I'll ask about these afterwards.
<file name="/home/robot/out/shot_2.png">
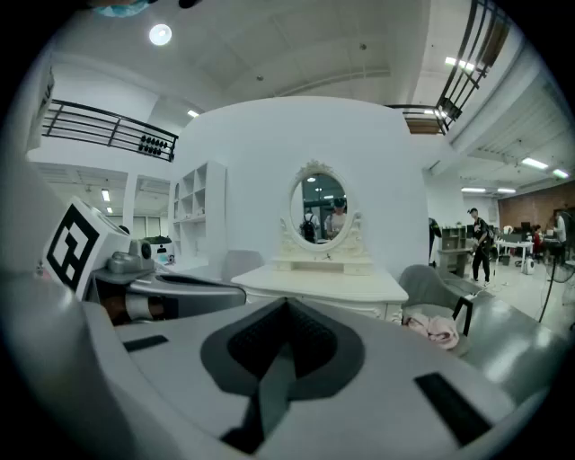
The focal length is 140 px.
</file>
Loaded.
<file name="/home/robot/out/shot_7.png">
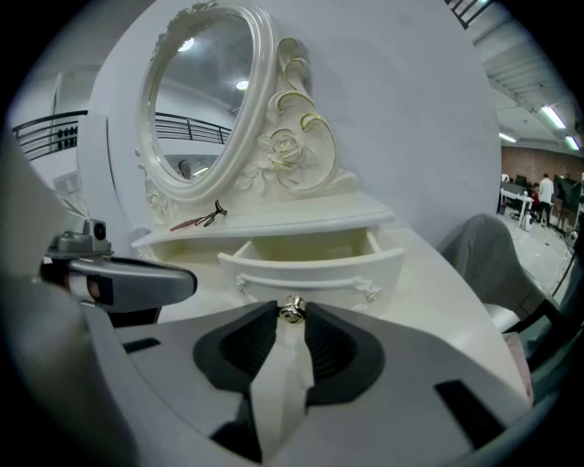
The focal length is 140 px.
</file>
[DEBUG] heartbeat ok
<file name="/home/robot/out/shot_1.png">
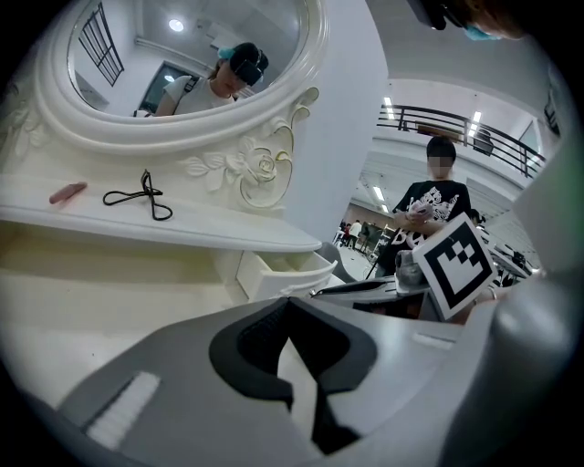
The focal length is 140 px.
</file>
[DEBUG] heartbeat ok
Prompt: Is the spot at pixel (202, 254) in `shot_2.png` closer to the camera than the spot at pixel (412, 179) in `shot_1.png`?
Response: Yes.

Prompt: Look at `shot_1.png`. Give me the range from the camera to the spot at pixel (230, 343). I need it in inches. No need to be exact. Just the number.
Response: 2

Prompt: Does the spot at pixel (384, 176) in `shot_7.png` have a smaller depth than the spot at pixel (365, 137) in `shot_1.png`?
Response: Yes.

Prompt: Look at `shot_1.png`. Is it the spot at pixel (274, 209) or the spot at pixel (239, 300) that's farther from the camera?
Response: spot at pixel (274, 209)

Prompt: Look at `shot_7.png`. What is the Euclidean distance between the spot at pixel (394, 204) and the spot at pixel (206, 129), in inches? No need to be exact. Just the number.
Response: 188

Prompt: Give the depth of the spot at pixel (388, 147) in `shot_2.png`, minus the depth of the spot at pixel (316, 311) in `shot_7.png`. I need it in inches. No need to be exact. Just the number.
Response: 28

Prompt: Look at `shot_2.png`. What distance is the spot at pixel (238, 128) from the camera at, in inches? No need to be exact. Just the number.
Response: 56

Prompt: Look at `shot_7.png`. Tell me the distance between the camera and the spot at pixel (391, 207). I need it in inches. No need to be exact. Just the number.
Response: 10

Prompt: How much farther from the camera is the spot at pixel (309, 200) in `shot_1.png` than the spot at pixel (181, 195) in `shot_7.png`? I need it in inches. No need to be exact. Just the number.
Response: 6

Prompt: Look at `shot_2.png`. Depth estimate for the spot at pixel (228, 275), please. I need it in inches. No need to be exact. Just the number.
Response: 52

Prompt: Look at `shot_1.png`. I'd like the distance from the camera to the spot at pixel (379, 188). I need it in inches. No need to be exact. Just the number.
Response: 145

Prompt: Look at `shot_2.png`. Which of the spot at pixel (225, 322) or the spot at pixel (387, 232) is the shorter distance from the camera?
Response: spot at pixel (225, 322)

